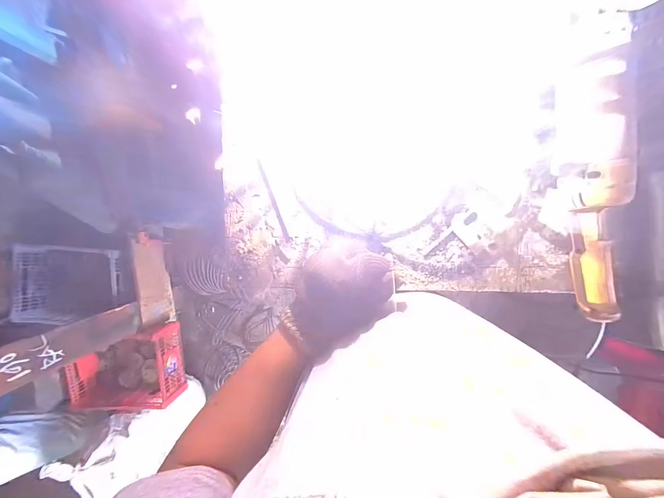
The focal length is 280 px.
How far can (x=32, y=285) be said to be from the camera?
4.144ft

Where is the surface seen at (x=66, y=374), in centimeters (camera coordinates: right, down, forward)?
(-108.6, 51.4, 115.4)

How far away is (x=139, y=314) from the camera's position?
3.686 feet

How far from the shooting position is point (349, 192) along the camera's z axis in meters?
0.378

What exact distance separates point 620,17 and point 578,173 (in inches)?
5.70

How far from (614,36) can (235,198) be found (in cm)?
44.3

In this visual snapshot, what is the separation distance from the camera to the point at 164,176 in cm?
118.3

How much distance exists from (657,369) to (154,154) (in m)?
2.037

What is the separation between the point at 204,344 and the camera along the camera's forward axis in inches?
52.33

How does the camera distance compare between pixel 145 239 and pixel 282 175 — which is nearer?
pixel 282 175

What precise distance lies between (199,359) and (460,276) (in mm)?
1364

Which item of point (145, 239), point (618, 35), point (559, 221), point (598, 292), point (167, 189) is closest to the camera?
point (618, 35)

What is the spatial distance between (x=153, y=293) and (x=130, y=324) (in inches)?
5.99

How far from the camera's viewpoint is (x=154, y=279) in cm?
119.0

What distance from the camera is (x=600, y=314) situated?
317mm

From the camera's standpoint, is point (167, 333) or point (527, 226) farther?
point (167, 333)

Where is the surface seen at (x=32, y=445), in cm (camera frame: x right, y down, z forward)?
(-128.0, 84.3, 120.5)

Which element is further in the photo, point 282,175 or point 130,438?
point 130,438

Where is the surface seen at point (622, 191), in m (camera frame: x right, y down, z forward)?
(0.299, -0.059, 0.289)

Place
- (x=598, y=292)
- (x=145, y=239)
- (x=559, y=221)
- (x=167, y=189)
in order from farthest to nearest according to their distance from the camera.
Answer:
(x=167, y=189) > (x=145, y=239) > (x=559, y=221) > (x=598, y=292)

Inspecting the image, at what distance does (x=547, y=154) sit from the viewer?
350 mm

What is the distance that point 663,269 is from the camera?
0.326 meters

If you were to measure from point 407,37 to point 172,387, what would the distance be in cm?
140.0
